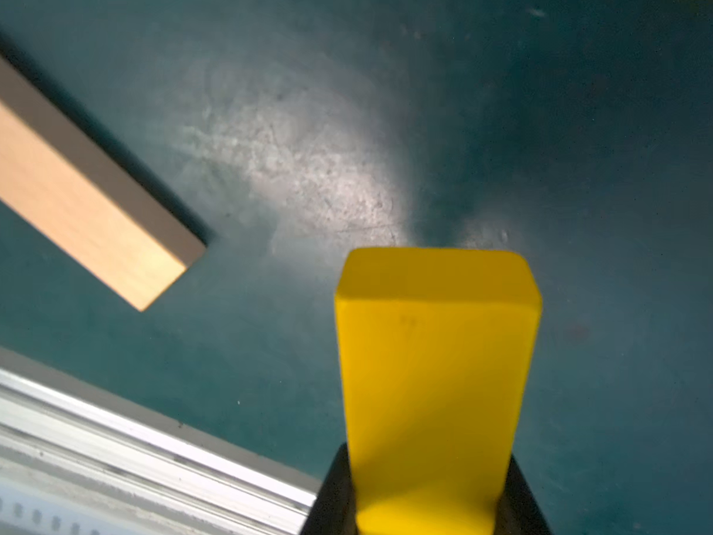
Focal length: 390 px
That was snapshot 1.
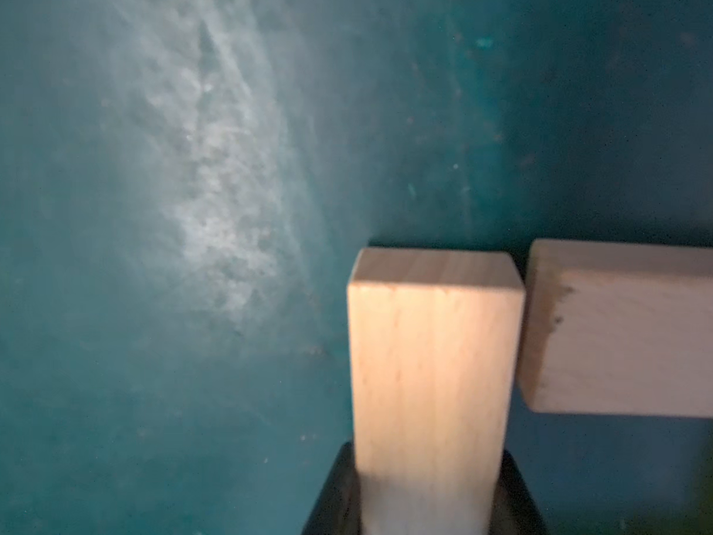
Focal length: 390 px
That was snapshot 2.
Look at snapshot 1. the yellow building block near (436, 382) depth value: 0.061 meters
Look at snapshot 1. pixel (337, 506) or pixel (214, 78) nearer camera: Pixel (337, 506)
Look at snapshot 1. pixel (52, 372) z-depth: 0.203 meters
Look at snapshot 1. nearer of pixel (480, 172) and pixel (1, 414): Pixel (480, 172)
